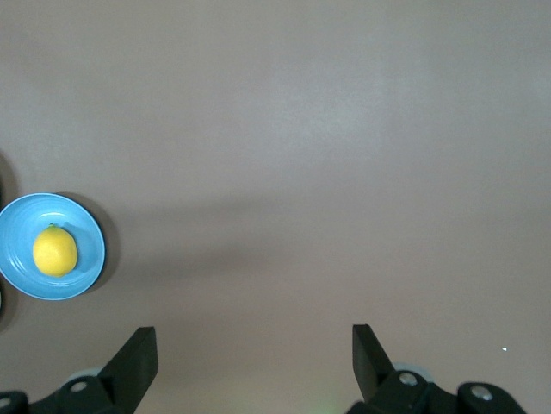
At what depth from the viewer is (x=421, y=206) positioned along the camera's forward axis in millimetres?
619

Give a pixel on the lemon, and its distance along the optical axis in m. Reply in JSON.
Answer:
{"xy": [55, 252], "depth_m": 0.561}

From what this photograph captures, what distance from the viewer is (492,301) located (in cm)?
65.3

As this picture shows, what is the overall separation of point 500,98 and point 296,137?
37.1cm

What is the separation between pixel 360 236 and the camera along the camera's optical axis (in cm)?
62.7

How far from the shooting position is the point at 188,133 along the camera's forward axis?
23.23 inches

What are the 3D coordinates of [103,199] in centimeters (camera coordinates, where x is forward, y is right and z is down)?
(60.8, -31.9, -1.6)

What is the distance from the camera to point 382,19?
22.22 inches

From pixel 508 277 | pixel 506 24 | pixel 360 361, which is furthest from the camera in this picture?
pixel 508 277

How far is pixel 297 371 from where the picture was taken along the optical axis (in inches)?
26.45

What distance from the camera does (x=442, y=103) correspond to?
589mm

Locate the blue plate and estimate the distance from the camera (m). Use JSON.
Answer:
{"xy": [89, 249], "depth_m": 0.610}

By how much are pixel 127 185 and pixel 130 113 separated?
0.416ft

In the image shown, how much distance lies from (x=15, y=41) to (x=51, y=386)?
65.2cm

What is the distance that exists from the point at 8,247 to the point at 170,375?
0.389 metres

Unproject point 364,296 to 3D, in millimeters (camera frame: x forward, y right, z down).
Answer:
(647, 169, 171)

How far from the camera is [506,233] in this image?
631 mm

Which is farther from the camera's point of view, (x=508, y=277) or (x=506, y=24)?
(x=508, y=277)

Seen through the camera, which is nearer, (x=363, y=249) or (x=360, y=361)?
(x=360, y=361)
